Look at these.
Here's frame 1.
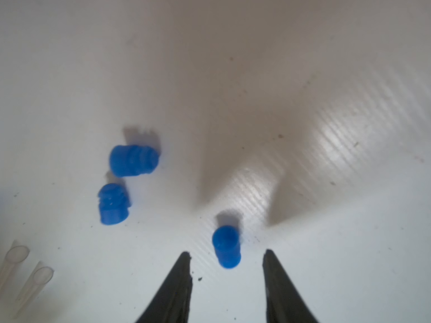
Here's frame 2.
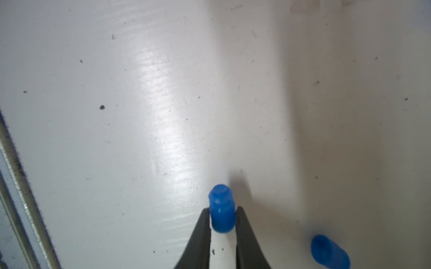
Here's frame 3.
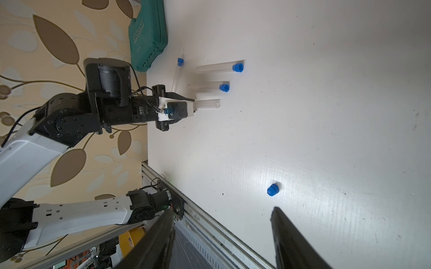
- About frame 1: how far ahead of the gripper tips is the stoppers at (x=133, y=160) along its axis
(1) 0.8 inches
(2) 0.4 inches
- 1
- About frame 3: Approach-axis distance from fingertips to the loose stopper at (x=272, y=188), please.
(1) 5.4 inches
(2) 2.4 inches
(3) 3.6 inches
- 1
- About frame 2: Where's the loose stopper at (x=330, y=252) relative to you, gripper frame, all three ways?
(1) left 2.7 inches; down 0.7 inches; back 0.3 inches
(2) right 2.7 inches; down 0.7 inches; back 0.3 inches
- 2
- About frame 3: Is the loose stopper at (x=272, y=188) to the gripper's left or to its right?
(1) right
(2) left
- 1
